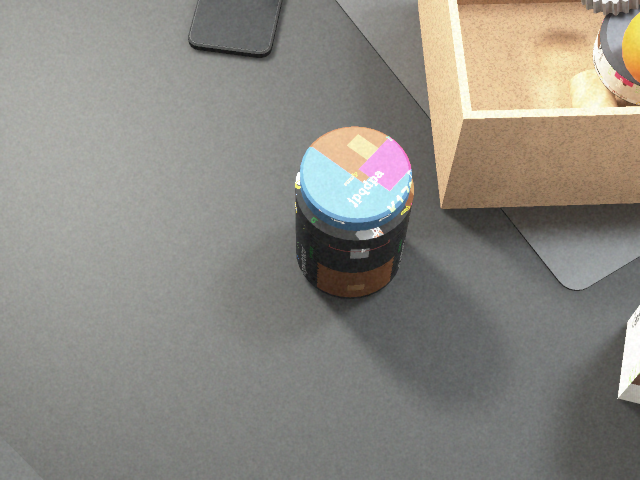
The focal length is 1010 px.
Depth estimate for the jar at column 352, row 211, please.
About 62.7 centimeters
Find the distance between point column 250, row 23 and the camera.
About 83.1 centimeters
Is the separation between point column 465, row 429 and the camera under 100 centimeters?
Yes
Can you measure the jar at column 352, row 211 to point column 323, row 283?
About 9.7 centimeters
